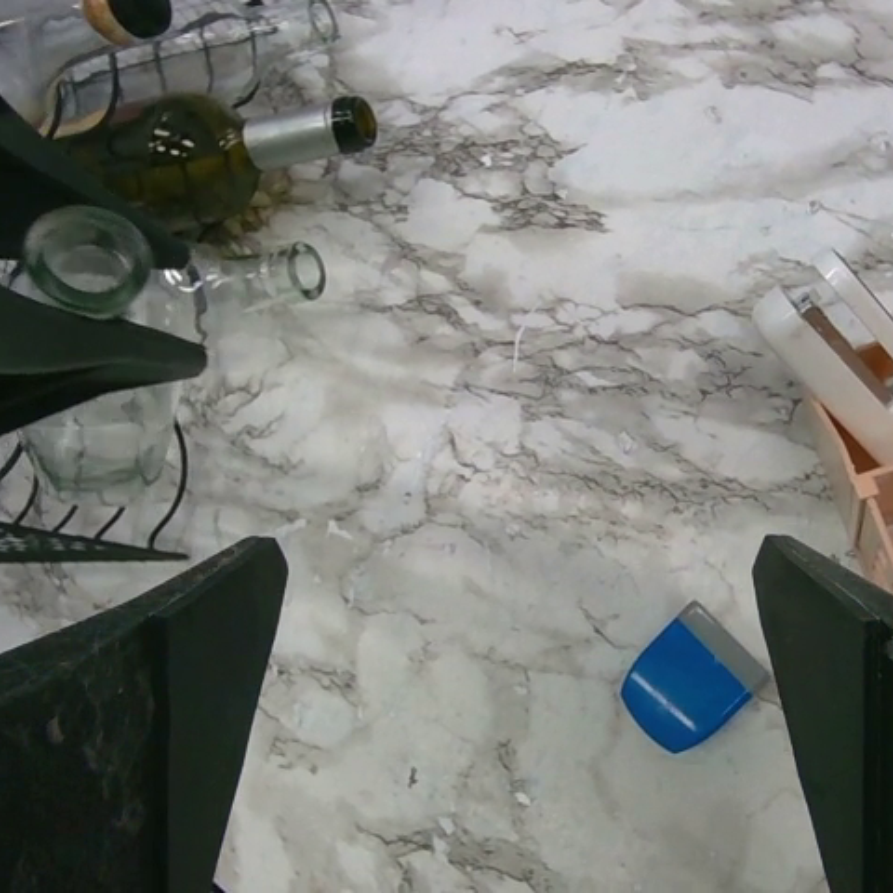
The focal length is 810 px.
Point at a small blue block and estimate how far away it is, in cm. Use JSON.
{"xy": [694, 678], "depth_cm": 32.1}
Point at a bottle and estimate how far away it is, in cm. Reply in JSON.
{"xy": [181, 157], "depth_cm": 44.5}
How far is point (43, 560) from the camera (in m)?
0.460
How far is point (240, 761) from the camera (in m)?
0.128
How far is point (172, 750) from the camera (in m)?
0.104
